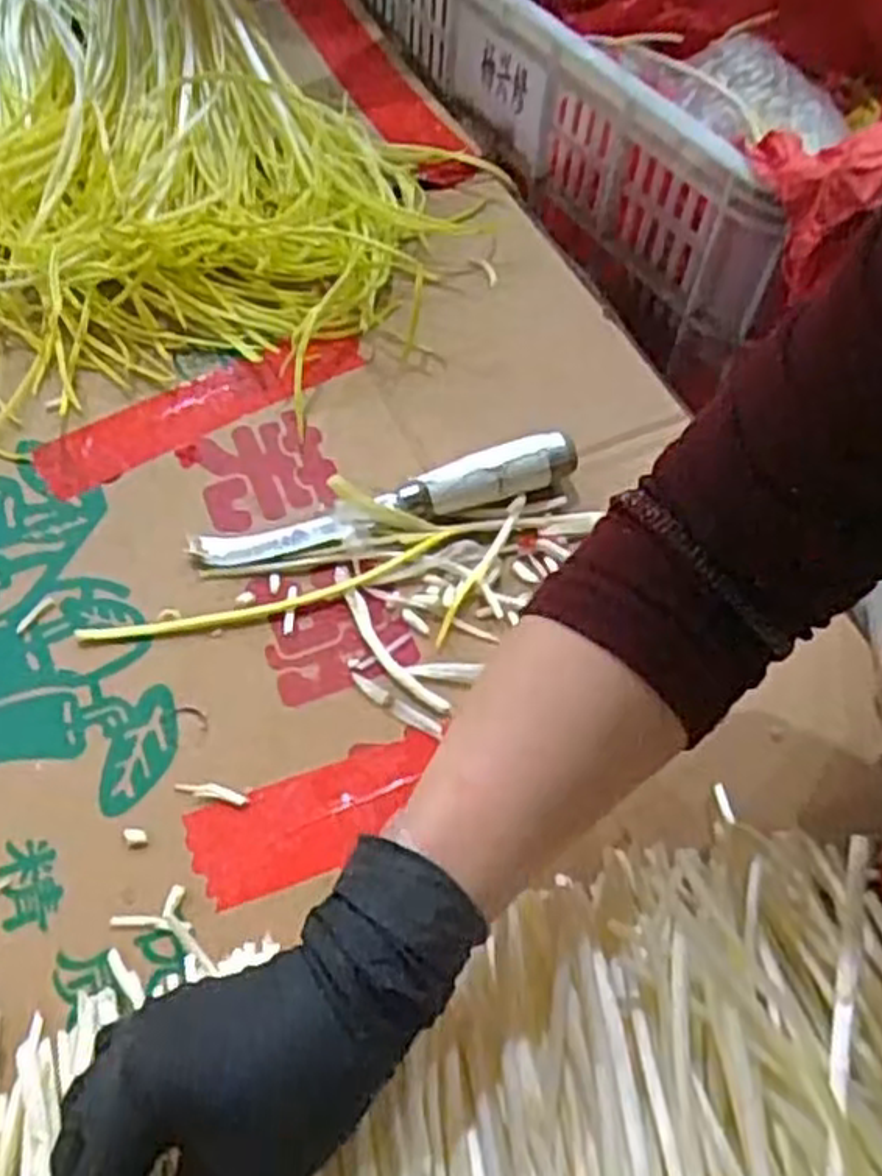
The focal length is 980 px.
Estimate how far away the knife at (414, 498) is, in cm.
50.8
